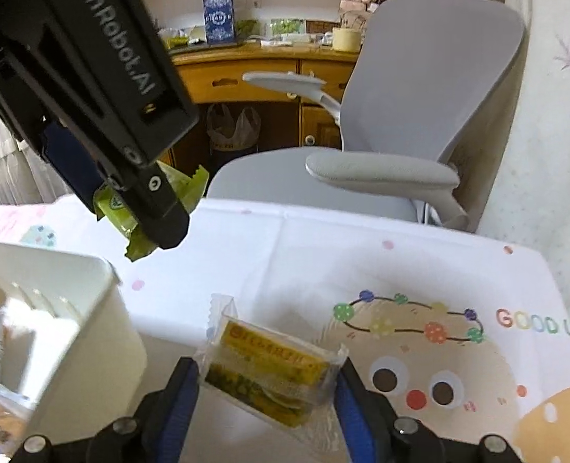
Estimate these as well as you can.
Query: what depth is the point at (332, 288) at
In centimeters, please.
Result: roughly 25.7 centimeters
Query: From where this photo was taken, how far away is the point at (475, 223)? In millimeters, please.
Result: roughly 487 millimeters
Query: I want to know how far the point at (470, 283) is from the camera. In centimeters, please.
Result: roughly 26.1 centimeters
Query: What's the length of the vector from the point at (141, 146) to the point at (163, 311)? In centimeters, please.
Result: roughly 20.1 centimeters
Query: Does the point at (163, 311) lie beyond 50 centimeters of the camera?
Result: no
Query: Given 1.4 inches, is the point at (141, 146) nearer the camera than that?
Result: no
